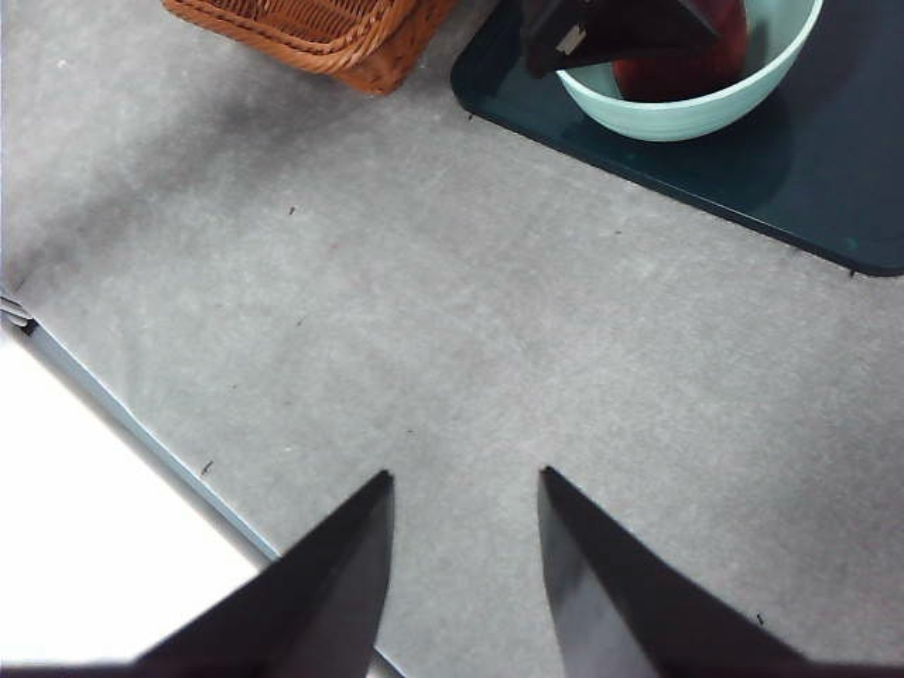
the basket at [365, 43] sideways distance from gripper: left 51 millimetres
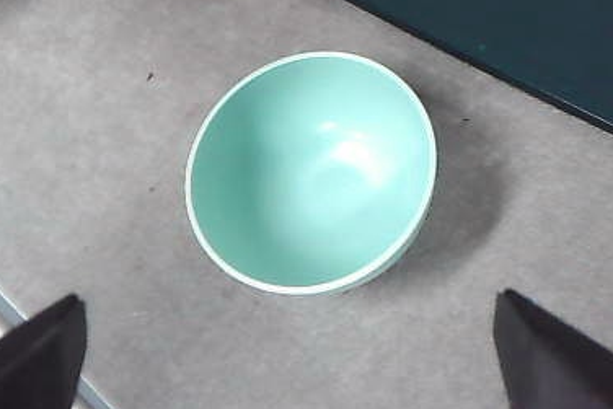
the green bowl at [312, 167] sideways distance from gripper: right 12 millimetres
